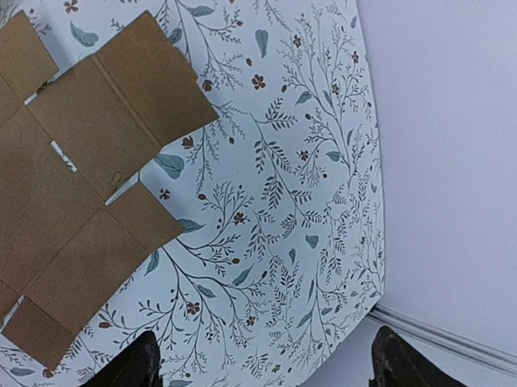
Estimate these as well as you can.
- From the fingertips, how far forward (along the gripper axis) is the cardboard at [63, 250] in centimeters? Answer in a sentence.
- Along where the gripper points, the separation between its tips and the cardboard at [63, 250] is 9.9 cm.
- how far left or right do the fingers have to go to be in line with the cardboard at [63, 250]
Give it in centimeters. Answer in a sentence.
- Taken left-right from the claw, the cardboard at [63, 250] is located 15.7 cm left.
